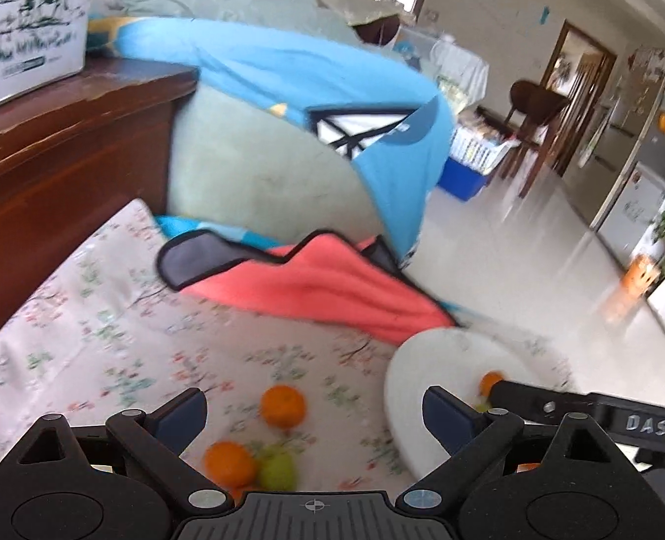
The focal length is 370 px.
Query: Give me the depth of the interior doorway near [581, 77]. Report lengths in cm. Just the number.
Result: 359.3
Query: What's the extra depth of the wooden chair near [536, 106] beyond point [303, 460] (cm)? Just the number.
Result: 181.1
Query: Report the depth value at point [469, 150]. Report lengths in cm. Just the number.
Result: 159.7
